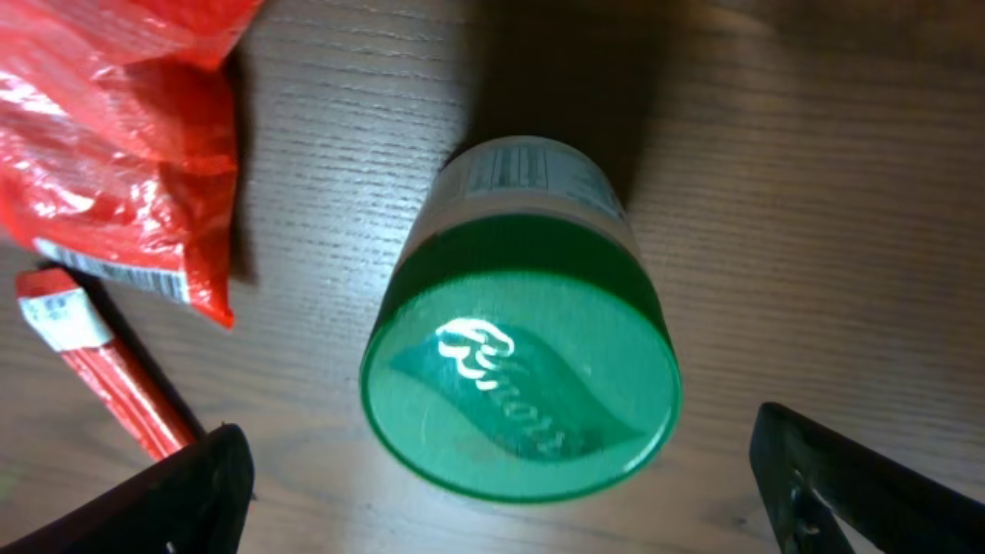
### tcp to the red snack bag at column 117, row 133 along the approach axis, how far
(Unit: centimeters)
5.8

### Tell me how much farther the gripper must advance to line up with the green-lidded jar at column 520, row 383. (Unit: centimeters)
1.0

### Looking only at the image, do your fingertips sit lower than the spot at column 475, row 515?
no

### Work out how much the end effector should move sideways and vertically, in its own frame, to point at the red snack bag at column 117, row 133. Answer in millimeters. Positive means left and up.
[95, 52]

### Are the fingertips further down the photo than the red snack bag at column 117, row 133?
yes

